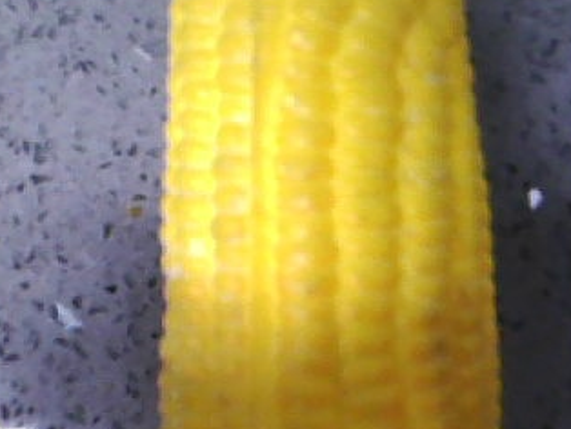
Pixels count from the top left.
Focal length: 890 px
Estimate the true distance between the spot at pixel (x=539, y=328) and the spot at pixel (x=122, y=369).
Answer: 7.7 cm.
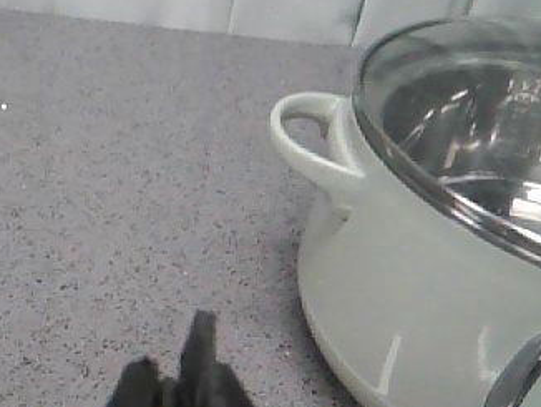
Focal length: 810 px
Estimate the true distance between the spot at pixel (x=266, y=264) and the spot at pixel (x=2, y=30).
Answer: 35.3 cm.
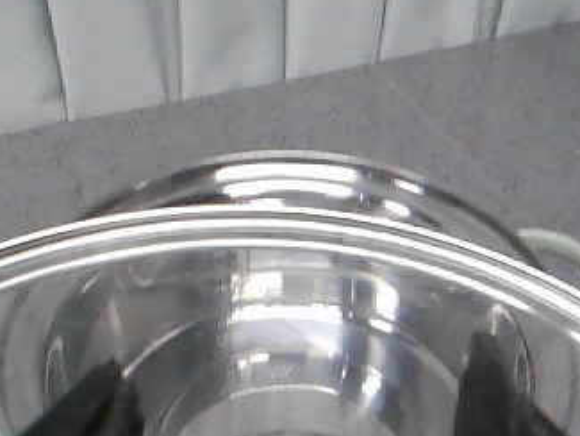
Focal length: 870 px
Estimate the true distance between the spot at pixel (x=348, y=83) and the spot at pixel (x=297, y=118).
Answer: 7.6 cm.
